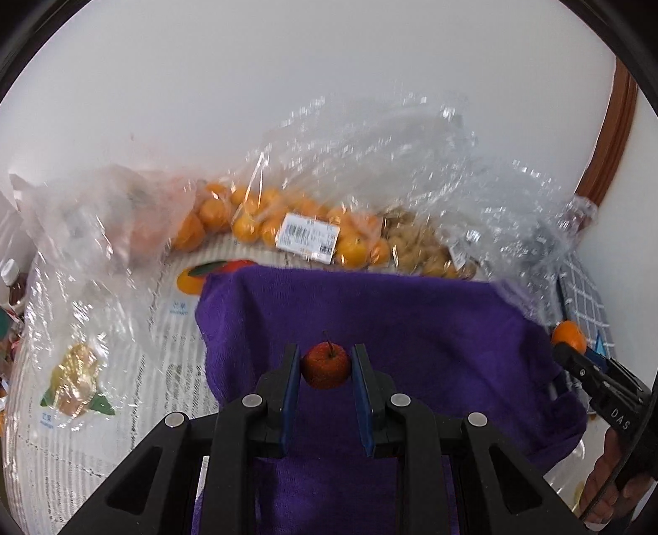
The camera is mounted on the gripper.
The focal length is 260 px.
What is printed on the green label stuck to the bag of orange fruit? The label on that bag is white rather than green, and it has a barcode and small print on it.
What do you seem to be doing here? Picking up or placing a small fruit
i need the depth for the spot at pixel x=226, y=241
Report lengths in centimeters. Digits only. 26.3
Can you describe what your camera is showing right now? My two dark gripper fingers are around a small red fruit, with a purple cloth spread out below. Behind the cloth are clear plastic bags, some holding orange fruit and one with a white barcode label. Another dark robotic tool and part of a person's hand are visible on the right.
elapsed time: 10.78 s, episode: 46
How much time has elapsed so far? 10.78 seconds have elapsed.
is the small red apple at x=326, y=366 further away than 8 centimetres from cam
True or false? true
